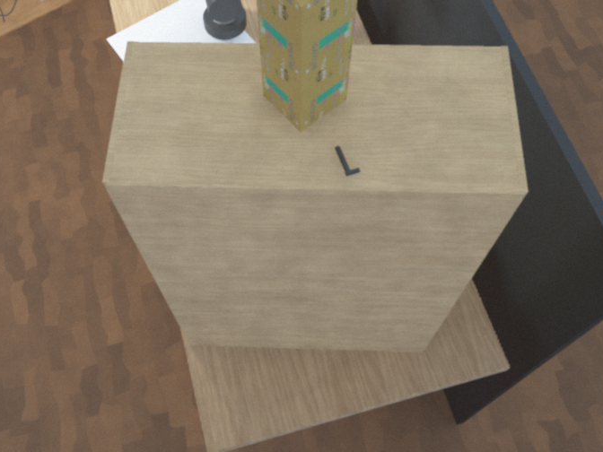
**Question:** Check whether the distance from the camera to the hex key at 345,162 exceeds 2 m.
**Answer:** no

**Question:** how far between the point at 522,217 and the hex key at 345,162
**Answer:** 0.61 m

**Question:** Find the distance between the point at 264,338 and the camera.
**Answer:** 1.30 m

**Question:** Find the depth of the point at 146,215.
**Answer:** 0.82 m

**Question:** Can you measure the point at 481,13 to the point at 231,405?
**Answer:** 0.87 m

**Question:** Estimate how far from the lens the point at 234,386 is.
**Answer:** 1.32 m

**Question:** please estimate depth for the point at 231,405
**Answer:** 1.31 m

**Question:** Give the depth of the point at 530,135 relative to the camera.
**Answer:** 1.14 m

